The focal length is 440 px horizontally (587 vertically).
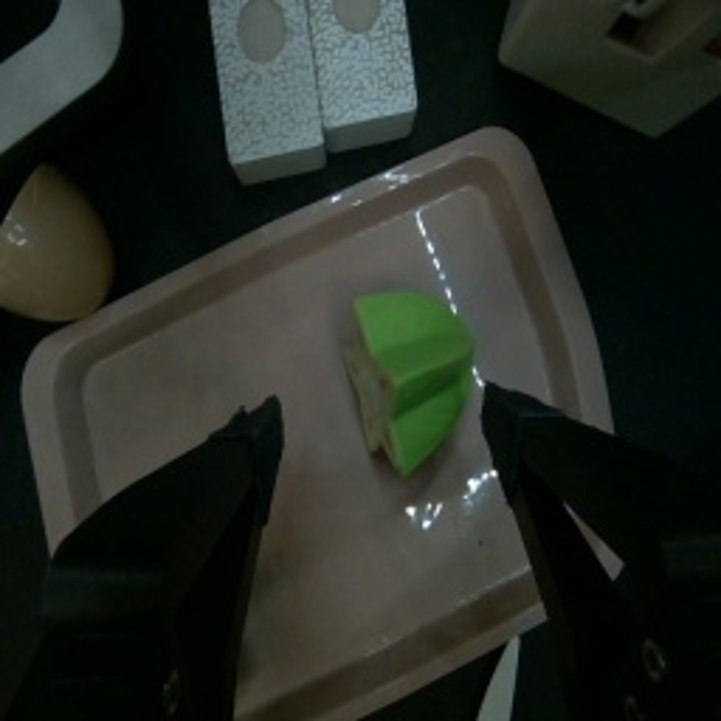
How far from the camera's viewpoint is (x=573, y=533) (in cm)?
11.4

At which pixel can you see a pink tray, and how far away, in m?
(328, 564), 0.193 m

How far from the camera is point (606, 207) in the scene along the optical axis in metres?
0.201

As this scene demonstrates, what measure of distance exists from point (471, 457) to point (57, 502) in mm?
174

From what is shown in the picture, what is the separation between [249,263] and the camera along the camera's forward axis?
0.622 ft

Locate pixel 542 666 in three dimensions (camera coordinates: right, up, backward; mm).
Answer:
(81, -101, -194)

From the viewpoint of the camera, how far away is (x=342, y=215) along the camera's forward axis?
190 mm

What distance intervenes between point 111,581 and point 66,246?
0.137m

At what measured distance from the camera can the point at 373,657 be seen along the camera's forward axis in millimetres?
190

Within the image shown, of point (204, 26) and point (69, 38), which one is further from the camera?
point (204, 26)

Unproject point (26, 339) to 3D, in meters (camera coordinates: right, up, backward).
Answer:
(-0.151, 0.008, -0.199)

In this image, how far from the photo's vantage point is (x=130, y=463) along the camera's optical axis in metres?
0.195

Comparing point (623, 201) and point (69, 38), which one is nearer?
point (69, 38)

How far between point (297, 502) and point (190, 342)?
7.2 centimetres

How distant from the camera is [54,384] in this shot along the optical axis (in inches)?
7.20

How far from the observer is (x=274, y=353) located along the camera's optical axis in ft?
0.647

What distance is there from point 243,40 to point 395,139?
7.2 centimetres

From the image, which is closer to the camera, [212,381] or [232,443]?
[232,443]
